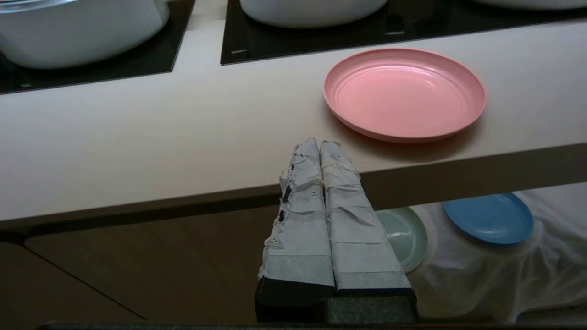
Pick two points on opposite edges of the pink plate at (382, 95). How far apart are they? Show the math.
True span ≈ 19.1 cm
Edges: (324, 95), (486, 95)
Span in pixels = 486 − 324 = 162 px
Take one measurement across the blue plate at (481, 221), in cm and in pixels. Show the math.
True span ≈ 18.0 cm
Edges: (455, 225), (531, 215)
Span in pixels = √((531 − 455)² + (225 − 215)²) = 77 px
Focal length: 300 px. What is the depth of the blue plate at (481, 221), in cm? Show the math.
Depth = focal length × true span / span in pixels = 300 × 18.0 / 77 = 70.1 cm
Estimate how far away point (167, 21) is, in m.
0.650
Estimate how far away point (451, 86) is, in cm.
39.3
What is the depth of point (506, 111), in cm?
36.8
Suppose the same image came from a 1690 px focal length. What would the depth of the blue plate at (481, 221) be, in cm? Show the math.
Depth = focal length × true span / span in pixels = 1690 × 18.0 / 77 = 395.1 cm
